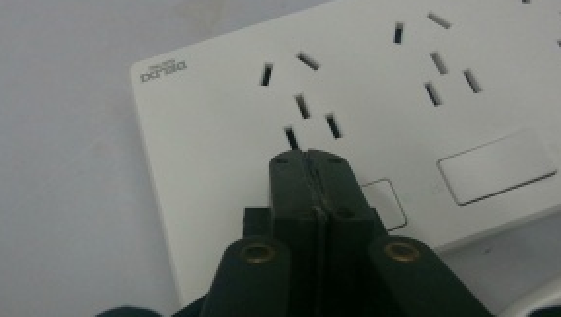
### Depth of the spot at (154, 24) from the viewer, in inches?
about 6.8 in

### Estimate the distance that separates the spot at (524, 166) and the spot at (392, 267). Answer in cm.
about 7.4 cm

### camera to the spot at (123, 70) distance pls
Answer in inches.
about 6.5 in

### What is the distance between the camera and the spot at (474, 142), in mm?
about 122 mm

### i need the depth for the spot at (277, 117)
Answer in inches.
about 5.0 in

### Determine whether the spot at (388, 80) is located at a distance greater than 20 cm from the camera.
no

